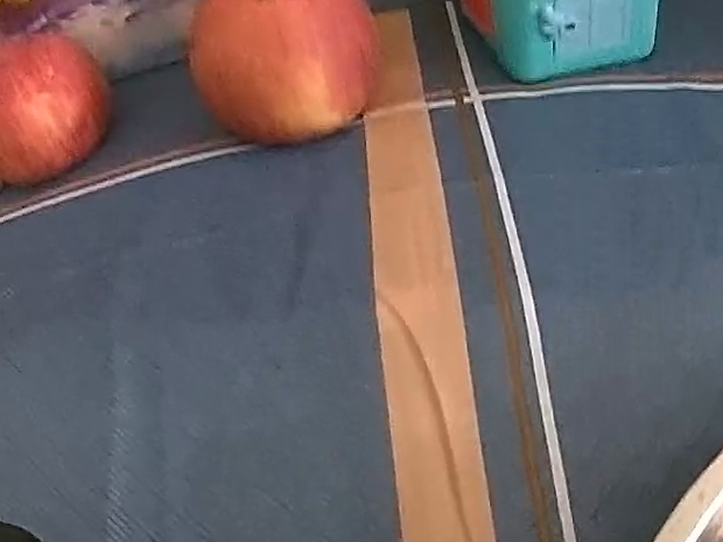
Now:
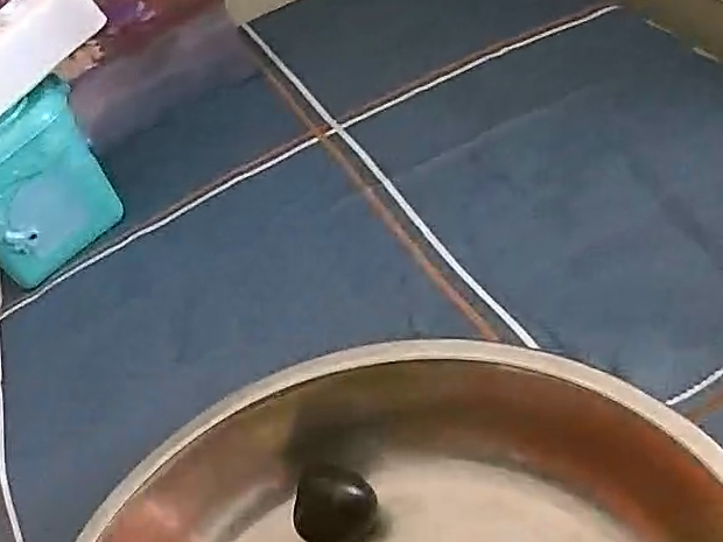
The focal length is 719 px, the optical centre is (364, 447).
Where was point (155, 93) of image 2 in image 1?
out of view
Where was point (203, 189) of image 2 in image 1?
out of view
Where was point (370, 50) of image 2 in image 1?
out of view
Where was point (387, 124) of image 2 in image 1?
out of view
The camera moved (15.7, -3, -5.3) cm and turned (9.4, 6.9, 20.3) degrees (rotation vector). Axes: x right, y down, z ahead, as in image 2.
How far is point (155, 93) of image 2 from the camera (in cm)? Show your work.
In image 1: out of view, so can't triangulate
Depth ≈ 36.2 cm
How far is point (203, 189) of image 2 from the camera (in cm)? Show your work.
In image 1: out of view, so can't triangulate
Depth ≈ 33.3 cm
